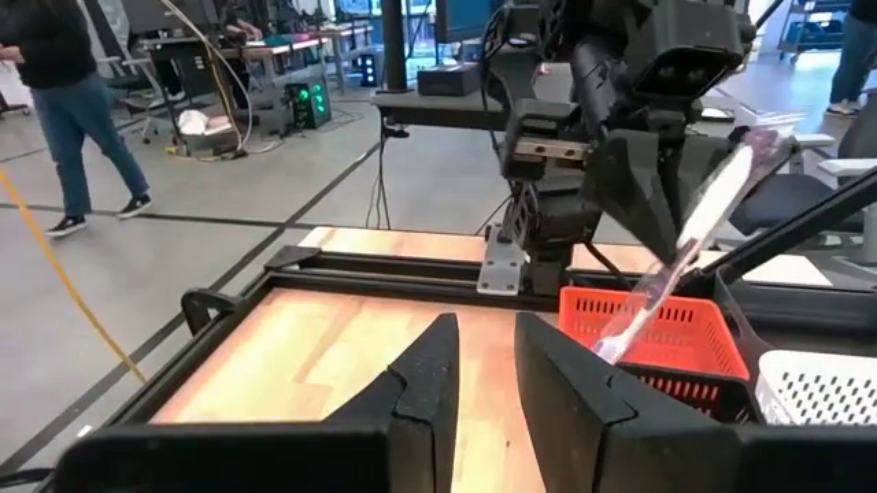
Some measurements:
> How deep is the orange basket @ [687, 343] relative to the fingertips, in the gripper's pointing direction, in centimetres? No need to be exact. Number only.
30
> need to line the fingers up with the orange basket @ [687, 343], which way, left or right?
right
> From the camera's perspective on the wrist, up or down to point at the orange basket @ [687, 343]?
down
